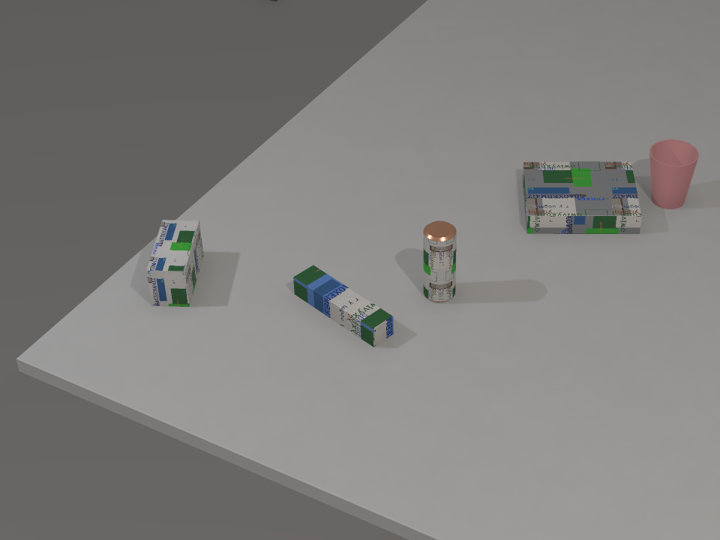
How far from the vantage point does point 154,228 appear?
3.71 m

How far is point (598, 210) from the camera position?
8.063 feet

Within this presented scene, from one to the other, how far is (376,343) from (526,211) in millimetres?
412

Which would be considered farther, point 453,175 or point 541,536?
point 453,175

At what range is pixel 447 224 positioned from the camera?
2.28 metres

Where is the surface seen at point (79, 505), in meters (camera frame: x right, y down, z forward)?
(-0.585, 0.490, 2.951)

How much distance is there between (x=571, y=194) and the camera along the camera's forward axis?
8.191 feet

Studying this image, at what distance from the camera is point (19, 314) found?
3443 millimetres

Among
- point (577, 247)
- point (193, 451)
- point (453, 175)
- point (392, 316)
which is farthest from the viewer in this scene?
point (193, 451)

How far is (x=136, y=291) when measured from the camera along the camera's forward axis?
2.38 m

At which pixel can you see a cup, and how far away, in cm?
[671, 172], 246.1 cm

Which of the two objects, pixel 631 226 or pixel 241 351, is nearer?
pixel 241 351

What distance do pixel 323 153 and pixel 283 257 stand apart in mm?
327

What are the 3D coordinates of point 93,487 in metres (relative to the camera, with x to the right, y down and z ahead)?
(-0.563, 0.458, 2.990)

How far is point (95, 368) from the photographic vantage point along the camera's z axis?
7.326 ft

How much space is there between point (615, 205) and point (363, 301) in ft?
1.65

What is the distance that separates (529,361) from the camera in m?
2.22

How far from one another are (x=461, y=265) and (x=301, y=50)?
2142 mm
